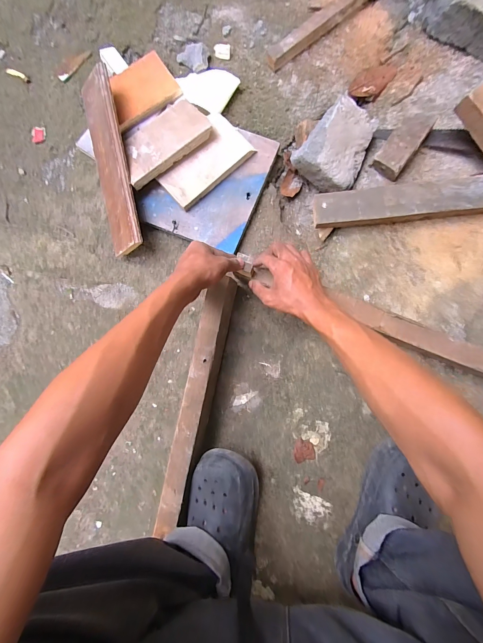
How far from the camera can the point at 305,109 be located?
594mm

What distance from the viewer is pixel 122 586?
29.4 centimetres

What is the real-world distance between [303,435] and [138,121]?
27.78 inches

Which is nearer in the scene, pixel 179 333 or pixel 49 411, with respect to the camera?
pixel 49 411

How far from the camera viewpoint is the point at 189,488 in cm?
50.2

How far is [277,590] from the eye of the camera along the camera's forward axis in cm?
51.4

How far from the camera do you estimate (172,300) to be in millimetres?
337

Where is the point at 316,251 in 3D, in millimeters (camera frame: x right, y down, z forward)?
(150, -141, 570)

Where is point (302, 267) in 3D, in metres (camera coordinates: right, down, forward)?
(0.092, -0.081, 0.427)

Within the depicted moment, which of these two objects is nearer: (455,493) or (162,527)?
(455,493)

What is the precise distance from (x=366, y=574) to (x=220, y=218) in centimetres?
62.6

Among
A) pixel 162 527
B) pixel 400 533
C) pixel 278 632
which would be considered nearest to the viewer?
pixel 278 632

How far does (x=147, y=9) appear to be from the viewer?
2.111 feet

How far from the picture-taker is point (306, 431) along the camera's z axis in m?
0.531

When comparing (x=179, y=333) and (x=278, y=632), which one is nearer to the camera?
(x=278, y=632)

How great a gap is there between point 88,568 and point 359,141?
0.742 m

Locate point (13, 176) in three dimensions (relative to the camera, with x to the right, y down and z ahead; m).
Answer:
(-0.505, -0.322, 0.629)

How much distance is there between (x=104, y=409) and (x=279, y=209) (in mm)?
502

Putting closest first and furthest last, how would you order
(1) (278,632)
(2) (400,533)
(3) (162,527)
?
(1) (278,632) → (2) (400,533) → (3) (162,527)

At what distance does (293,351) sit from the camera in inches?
21.68

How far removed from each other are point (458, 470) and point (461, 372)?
37.8 centimetres

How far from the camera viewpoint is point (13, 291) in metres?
0.613

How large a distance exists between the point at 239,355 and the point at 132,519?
386 mm
